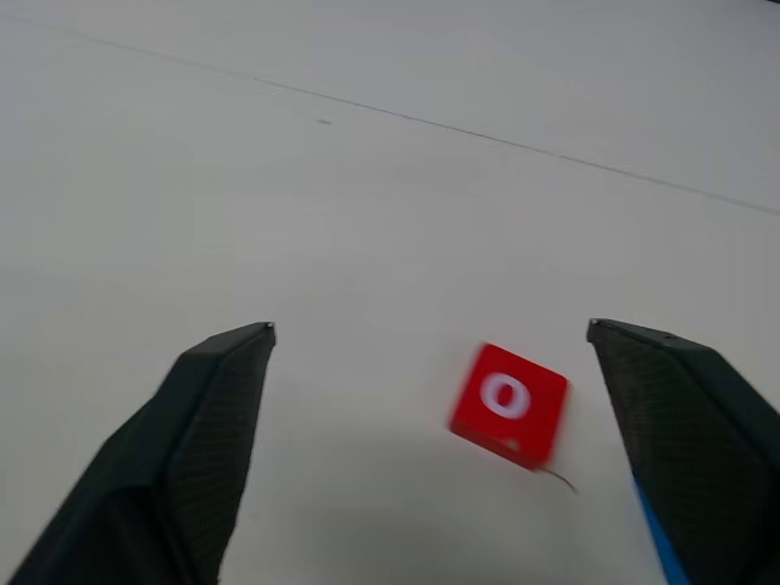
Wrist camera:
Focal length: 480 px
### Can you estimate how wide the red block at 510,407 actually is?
31 mm.

